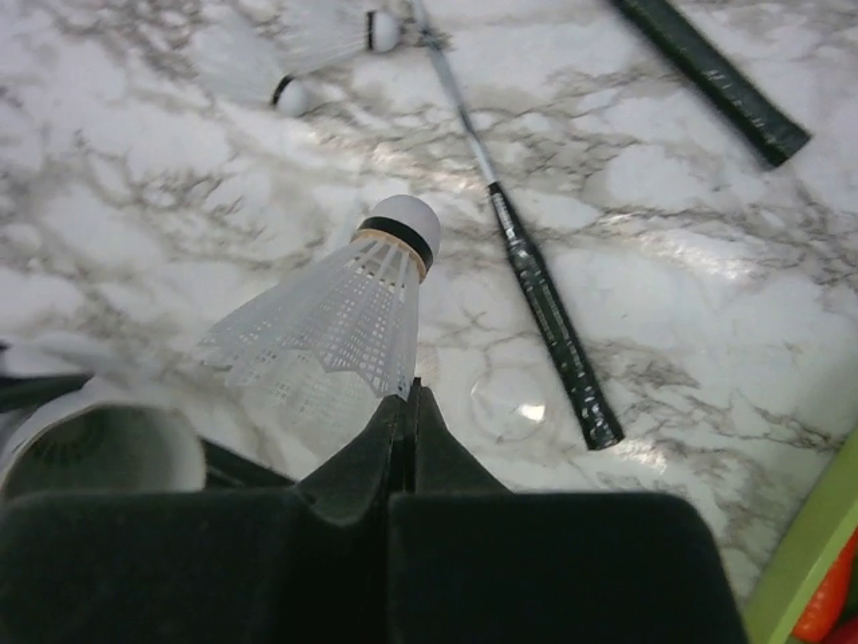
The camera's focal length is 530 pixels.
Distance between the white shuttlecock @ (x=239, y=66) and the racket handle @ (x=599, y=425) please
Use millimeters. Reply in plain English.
Measured in 3D, the distance from the white shuttlecock @ (x=239, y=66) to the racket handle @ (x=599, y=425) is 400 mm.
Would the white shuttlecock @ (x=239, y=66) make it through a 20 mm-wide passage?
no
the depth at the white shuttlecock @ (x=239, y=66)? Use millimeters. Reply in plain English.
Seen from the camera, the white shuttlecock @ (x=239, y=66) lies at a depth of 425 mm.
